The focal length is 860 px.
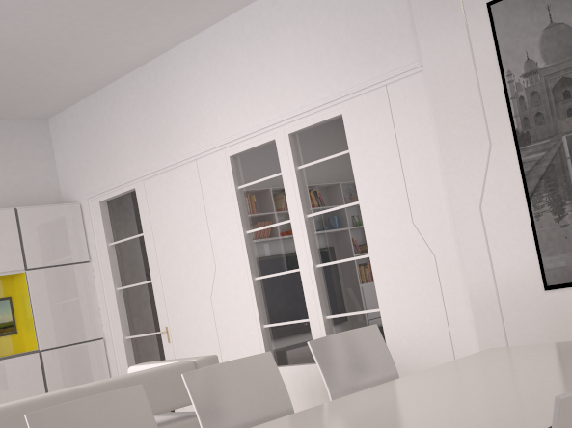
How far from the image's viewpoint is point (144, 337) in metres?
9.25

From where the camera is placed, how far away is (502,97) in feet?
17.1

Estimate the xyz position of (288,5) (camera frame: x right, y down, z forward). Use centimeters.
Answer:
(2, -162, 670)

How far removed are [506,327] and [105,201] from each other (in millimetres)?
5008

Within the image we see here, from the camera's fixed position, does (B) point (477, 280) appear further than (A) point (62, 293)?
No

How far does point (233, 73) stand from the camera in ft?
23.8

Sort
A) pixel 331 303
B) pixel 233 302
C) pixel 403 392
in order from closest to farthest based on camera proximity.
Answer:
1. pixel 403 392
2. pixel 331 303
3. pixel 233 302

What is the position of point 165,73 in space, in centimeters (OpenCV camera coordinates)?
(-111, -129, 794)

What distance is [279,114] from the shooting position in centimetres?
688

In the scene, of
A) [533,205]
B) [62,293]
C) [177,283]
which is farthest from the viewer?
[62,293]

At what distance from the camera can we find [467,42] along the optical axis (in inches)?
211

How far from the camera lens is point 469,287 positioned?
5.48 meters

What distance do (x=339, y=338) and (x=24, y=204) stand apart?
239 inches

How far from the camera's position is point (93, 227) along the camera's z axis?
29.7ft

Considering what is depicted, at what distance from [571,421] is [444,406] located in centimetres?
129

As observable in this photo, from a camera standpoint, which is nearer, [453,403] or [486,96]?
[453,403]

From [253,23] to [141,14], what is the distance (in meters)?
0.90

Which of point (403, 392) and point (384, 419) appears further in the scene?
point (403, 392)

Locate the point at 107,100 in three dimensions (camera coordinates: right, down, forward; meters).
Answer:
(-1.80, -1.14, 8.69)

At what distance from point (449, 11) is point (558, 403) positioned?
4.36 meters

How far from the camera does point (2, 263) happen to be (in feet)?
27.9

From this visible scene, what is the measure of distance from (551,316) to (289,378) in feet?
8.56

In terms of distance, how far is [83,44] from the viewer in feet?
23.9
